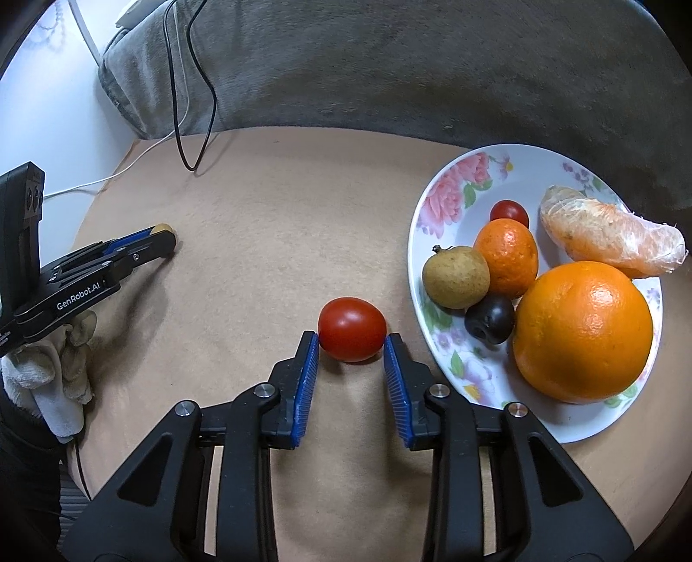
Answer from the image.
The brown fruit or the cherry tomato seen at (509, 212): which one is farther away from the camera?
The cherry tomato.
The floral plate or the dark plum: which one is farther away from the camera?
The floral plate.
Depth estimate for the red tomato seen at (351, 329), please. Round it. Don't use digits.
Twelve centimetres.
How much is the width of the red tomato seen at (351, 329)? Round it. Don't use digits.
Three centimetres.
